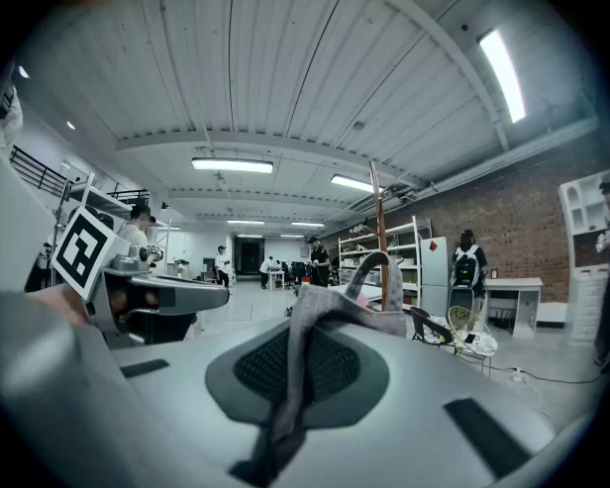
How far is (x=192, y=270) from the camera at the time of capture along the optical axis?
4.552m

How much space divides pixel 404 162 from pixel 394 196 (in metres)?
0.897

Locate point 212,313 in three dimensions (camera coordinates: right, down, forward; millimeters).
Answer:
(-1989, 1491, 2713)

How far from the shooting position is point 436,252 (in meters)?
2.038

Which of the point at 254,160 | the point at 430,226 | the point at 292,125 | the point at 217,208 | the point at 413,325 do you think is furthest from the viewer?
the point at 217,208

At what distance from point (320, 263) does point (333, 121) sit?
2.337 m

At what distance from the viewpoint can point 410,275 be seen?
8.624 feet

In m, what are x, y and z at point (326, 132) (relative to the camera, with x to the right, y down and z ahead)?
(0.282, -1.466, 1.677)

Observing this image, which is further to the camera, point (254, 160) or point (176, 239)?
point (176, 239)

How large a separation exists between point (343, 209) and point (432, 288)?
287.4 centimetres

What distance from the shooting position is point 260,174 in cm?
260.1

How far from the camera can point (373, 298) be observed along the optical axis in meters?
1.512

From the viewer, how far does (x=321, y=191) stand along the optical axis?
3.380 metres

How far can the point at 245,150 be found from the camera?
1919 millimetres

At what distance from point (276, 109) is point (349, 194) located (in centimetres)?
264.9

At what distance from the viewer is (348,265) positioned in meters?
4.421

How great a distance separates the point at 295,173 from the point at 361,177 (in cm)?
132.4

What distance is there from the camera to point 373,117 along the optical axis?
4.511 feet

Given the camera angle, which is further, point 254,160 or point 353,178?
point 353,178

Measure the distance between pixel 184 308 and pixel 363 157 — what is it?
2707mm

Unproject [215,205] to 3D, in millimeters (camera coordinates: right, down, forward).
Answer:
(-2475, -1076, 3679)

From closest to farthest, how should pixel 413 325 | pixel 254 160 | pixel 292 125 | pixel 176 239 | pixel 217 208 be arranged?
pixel 292 125
pixel 254 160
pixel 413 325
pixel 217 208
pixel 176 239

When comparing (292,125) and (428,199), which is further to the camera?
(428,199)
